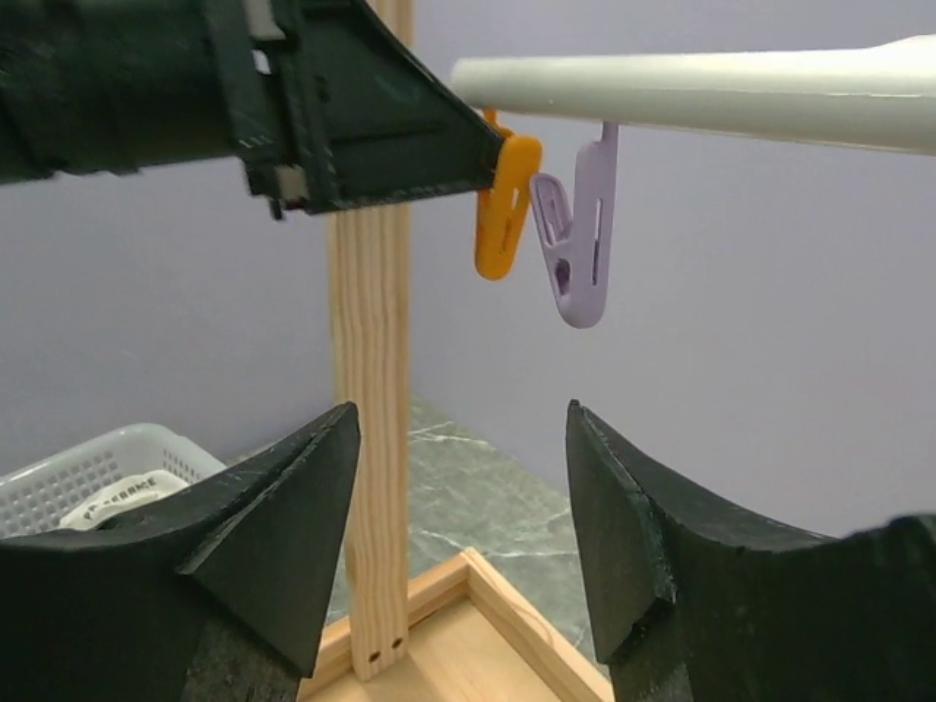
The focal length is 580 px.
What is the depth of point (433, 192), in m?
0.213
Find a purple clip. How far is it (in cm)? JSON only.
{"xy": [574, 237], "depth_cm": 19.1}
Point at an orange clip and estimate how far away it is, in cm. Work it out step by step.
Location: (505, 204)
Opposite edges: (501, 276), (513, 133)
Span in pixels = sqrt((513 - 501)**2 + (276 - 133)**2) = 144 px
Actual span ~ 5.4 cm
Depth = focal length * actual span / span in pixels = 580 * 5.4 / 144 = 21.8 cm
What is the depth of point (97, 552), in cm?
5.1
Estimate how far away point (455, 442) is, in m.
0.792
